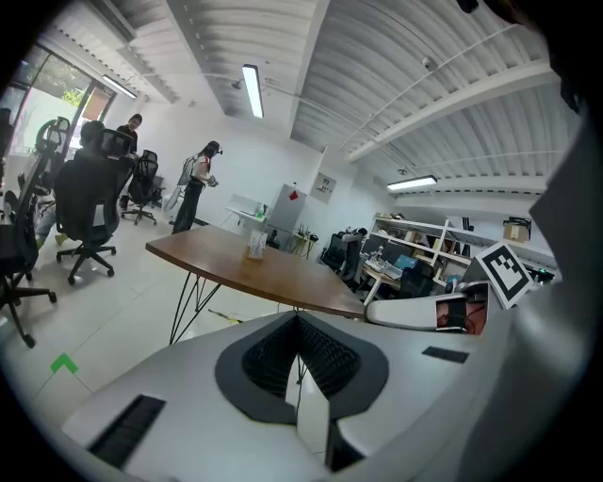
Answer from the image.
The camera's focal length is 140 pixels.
[request] Compare the table located at (x=283, y=274) with the surface at (x=408, y=187): which one is closer to the camera?
[reply] The table located at (x=283, y=274)
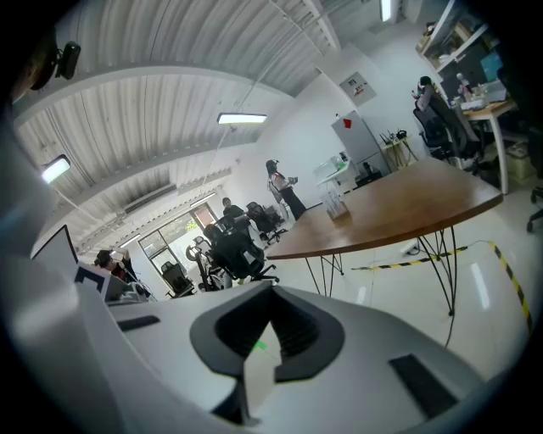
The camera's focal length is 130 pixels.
[request] Compare the holder located at (x=337, y=207) with the surface at (x=195, y=280): which one is closer to the camera?
[reply] The holder located at (x=337, y=207)
